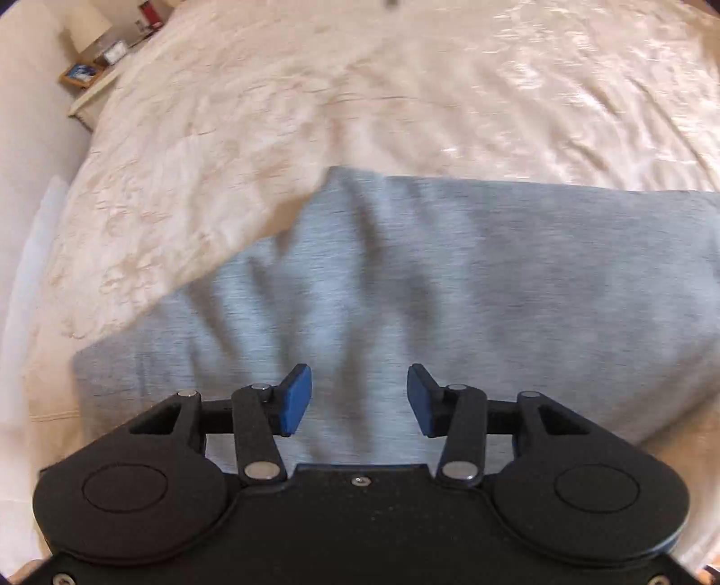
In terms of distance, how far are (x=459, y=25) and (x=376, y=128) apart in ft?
0.924

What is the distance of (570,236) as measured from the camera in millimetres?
234

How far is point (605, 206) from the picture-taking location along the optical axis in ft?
0.778

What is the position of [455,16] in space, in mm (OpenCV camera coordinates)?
(144, -448, 389)

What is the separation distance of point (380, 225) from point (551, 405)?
205 millimetres

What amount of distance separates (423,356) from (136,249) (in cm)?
33.1

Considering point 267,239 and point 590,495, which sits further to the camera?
point 267,239

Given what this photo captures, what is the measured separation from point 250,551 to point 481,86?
1.360 ft

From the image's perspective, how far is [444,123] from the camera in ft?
0.976

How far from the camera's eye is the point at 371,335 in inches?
9.37

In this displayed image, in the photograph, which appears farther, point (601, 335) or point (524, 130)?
point (524, 130)

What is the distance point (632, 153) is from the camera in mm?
251

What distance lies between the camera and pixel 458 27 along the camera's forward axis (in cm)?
37.2

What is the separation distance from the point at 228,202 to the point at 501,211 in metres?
0.257

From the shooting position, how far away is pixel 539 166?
0.261 metres

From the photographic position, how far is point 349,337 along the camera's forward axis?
0.241 m

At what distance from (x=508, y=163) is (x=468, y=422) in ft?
0.861

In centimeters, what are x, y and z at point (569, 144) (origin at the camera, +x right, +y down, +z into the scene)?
(20.2, -14.8, 26.5)

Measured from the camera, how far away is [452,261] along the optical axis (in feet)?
0.795

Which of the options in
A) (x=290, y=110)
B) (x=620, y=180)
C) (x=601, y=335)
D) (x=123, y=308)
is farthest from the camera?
(x=290, y=110)

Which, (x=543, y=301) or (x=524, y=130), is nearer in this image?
(x=543, y=301)

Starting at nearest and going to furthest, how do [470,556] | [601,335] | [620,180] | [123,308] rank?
[470,556], [601,335], [620,180], [123,308]

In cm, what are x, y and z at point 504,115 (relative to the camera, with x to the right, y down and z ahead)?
(14.2, -18.3, 29.0)
